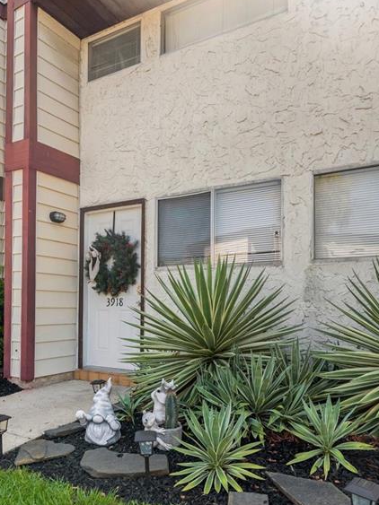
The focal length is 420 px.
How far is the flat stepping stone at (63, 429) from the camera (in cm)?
368.8
